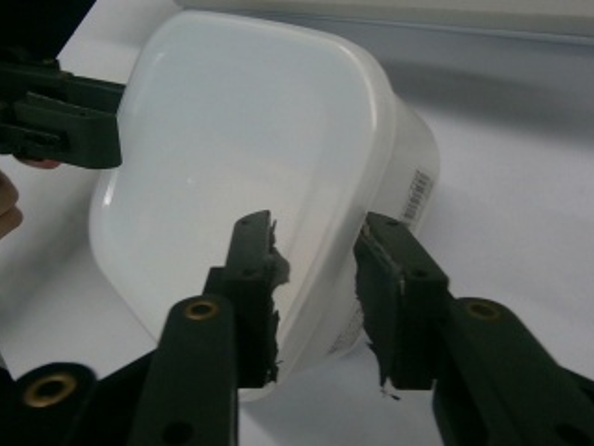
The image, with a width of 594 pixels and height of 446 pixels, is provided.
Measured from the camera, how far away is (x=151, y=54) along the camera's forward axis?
7.01 inches

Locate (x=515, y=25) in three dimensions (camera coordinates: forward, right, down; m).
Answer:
(0.176, 0.093, -0.085)

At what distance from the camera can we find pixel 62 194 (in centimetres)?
31.8

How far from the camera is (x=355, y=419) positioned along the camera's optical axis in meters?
0.156

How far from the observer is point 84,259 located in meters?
0.276

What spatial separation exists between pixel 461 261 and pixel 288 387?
89 millimetres

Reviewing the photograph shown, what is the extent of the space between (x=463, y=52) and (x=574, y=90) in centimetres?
5.2

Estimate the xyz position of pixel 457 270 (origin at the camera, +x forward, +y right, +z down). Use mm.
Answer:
(159, 62, 18)

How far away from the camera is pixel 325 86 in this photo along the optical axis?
0.106 metres

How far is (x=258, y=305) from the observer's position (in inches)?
2.86

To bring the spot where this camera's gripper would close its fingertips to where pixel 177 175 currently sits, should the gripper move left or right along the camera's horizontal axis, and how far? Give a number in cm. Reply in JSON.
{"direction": "left", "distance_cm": 5.1}

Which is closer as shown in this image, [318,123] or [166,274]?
[318,123]

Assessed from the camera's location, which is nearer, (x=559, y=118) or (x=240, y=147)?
(x=240, y=147)

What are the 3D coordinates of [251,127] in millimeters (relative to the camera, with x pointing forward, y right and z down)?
(127, -15, -30)

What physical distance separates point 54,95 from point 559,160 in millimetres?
224

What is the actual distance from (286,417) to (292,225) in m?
0.104

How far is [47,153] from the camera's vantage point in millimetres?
157

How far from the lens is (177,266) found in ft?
0.477

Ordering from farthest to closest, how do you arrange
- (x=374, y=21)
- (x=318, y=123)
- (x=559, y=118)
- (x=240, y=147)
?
(x=374, y=21) → (x=559, y=118) → (x=240, y=147) → (x=318, y=123)

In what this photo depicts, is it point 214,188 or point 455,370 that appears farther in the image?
point 214,188

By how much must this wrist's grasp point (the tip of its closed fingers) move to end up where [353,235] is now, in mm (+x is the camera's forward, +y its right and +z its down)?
(-13, 9, -6)

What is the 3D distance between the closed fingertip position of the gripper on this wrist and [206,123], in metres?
0.067

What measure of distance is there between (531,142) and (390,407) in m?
0.118

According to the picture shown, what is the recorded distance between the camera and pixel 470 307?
2.88 inches

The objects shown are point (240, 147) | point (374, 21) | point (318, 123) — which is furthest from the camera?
point (374, 21)

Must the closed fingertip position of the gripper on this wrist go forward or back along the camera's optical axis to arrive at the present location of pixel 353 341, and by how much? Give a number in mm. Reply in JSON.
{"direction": "forward", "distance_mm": 41}

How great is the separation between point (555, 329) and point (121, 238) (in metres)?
0.169
